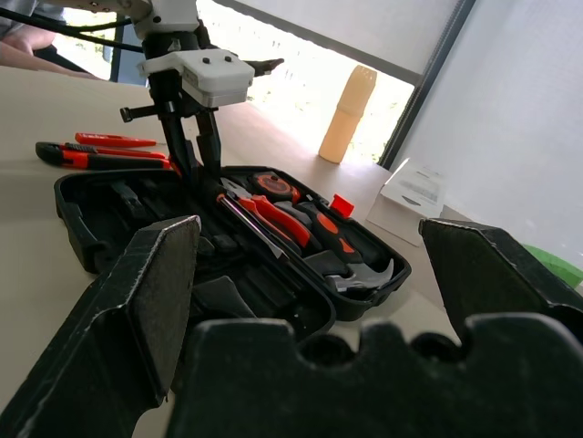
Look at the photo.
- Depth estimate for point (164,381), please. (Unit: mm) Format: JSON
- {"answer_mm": 69}
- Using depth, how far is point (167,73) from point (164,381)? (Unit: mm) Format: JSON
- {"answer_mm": 280}
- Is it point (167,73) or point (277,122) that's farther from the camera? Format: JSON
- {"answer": "point (277,122)"}
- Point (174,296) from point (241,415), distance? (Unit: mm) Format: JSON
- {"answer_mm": 42}
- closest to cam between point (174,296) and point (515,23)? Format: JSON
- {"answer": "point (174,296)"}
